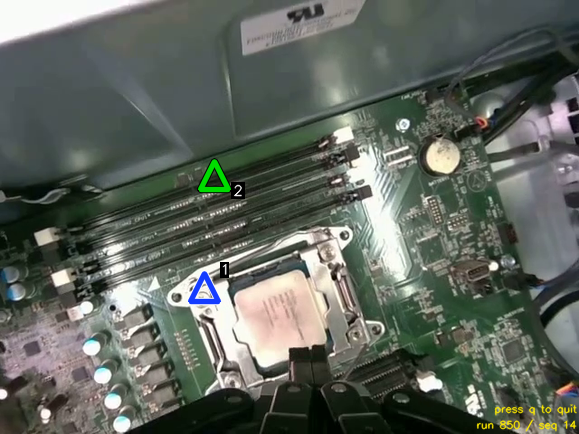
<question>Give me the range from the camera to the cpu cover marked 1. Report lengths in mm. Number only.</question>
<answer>182</answer>
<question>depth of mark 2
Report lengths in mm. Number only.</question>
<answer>185</answer>
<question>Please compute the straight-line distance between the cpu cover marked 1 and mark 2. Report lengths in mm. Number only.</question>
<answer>57</answer>
